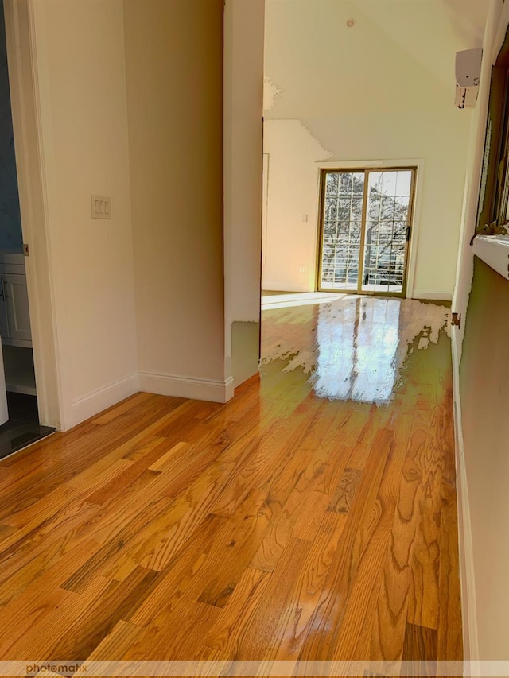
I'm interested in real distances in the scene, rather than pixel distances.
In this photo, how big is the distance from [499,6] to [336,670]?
275 centimetres

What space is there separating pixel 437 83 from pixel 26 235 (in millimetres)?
6310

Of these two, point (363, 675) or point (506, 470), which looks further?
point (363, 675)

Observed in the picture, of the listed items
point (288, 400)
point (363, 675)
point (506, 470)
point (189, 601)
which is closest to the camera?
point (506, 470)

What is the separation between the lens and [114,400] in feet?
8.74

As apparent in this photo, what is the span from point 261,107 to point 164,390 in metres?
1.84

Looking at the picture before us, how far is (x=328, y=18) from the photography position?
583cm

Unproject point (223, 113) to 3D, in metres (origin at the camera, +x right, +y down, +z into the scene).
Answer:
(-0.15, -1.14, 2.41)

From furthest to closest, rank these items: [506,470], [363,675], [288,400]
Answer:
[288,400], [363,675], [506,470]

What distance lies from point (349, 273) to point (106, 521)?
657 cm

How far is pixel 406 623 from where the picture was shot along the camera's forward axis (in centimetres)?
119

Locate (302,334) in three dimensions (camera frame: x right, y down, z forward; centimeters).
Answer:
(46, -5, 457)

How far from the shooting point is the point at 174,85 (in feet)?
8.09

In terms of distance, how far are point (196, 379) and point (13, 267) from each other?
1.14 meters

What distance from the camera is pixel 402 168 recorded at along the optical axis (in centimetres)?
702

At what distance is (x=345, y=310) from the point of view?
600 centimetres

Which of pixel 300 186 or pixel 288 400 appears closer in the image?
pixel 288 400

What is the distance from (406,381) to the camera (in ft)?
10.3

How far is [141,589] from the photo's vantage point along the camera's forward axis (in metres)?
1.30

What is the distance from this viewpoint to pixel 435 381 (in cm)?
310

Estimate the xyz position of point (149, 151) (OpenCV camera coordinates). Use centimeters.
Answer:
(-57, -101, 257)

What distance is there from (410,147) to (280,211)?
7.05ft

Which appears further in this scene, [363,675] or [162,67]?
[162,67]
